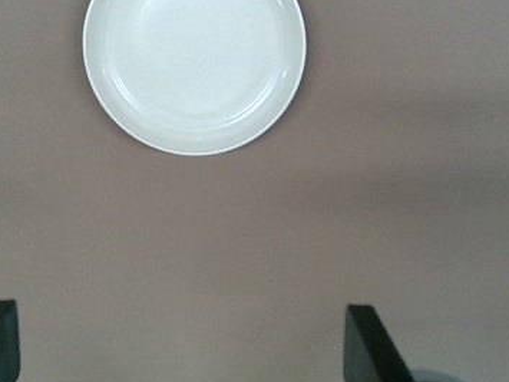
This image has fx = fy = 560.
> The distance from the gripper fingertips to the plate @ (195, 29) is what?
37.0 centimetres from the fingertips.
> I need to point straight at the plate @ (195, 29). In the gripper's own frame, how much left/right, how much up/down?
Go 1.1 centimetres to the left and 9.6 centimetres up.
